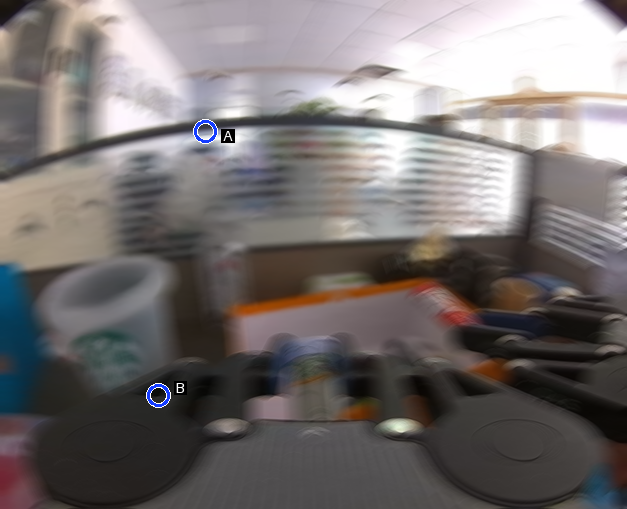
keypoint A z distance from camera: 406 millimetres
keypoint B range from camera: 75 millimetres
